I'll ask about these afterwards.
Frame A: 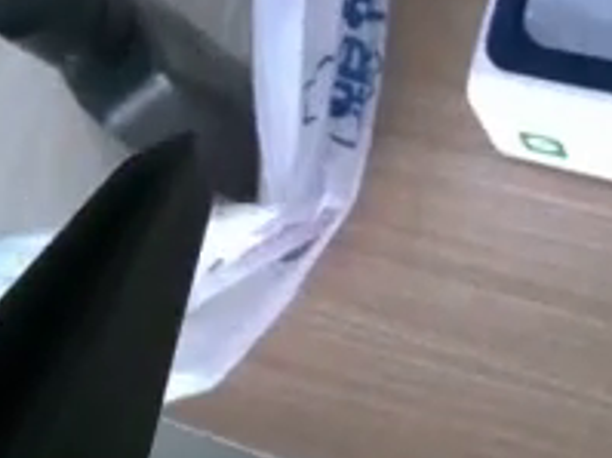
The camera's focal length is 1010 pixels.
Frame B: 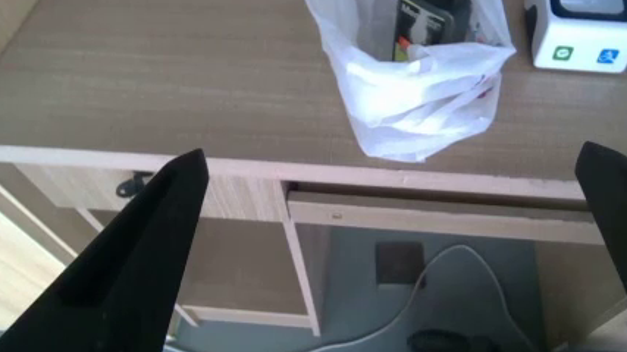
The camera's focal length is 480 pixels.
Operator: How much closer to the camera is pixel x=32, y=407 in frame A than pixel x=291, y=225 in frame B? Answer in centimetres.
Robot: 54.3 centimeters.
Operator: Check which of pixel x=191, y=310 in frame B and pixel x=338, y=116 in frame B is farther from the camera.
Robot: Pixel x=191, y=310 in frame B.
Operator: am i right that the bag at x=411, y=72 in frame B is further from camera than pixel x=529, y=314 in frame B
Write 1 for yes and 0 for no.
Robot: 0
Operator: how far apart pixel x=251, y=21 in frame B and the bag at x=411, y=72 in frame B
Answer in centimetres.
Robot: 26.8 centimeters.
